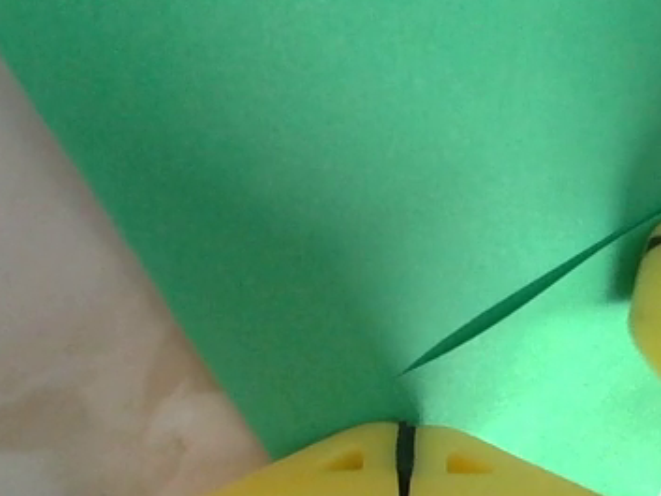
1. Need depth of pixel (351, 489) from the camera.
~7.6 centimetres
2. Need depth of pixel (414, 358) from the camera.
~9.1 centimetres
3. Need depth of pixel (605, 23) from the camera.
~8.1 centimetres
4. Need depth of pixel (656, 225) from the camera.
~9.7 centimetres
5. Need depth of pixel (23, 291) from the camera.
~7.0 centimetres
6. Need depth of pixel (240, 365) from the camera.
~8.2 centimetres
